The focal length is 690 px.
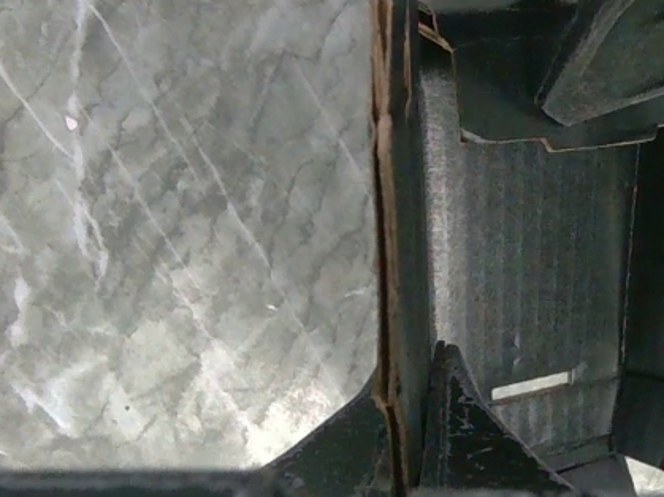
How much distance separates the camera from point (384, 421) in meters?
0.097

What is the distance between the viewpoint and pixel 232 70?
18.5 centimetres

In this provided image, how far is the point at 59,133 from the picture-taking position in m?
0.182

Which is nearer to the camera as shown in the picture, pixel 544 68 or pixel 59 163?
pixel 544 68

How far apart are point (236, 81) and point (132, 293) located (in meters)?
0.063

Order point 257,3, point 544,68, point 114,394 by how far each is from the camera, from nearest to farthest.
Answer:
point 544,68 < point 257,3 < point 114,394

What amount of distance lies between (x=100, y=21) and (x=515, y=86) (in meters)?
0.100

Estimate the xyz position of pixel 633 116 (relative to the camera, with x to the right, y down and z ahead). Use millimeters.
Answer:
(72, -32, 155)

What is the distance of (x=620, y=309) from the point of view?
210 mm

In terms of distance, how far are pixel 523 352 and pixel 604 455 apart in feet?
0.178

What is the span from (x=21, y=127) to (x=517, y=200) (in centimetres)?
12.8

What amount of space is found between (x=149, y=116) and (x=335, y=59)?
4.9 cm

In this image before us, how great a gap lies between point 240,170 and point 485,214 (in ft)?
0.224

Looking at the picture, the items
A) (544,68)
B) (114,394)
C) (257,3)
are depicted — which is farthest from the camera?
(114,394)

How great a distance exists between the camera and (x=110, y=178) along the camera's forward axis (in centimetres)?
18.7

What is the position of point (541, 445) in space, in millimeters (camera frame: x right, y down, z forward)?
(69, 65, 215)

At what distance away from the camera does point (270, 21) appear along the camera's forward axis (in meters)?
0.183

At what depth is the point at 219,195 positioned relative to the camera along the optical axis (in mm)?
193

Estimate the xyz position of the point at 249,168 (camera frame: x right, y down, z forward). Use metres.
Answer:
(-0.021, -0.021, 0.192)

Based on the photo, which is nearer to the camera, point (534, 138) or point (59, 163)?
point (534, 138)

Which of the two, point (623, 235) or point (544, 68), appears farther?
point (623, 235)

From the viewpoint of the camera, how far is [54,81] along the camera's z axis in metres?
0.179

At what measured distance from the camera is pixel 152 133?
18.6cm
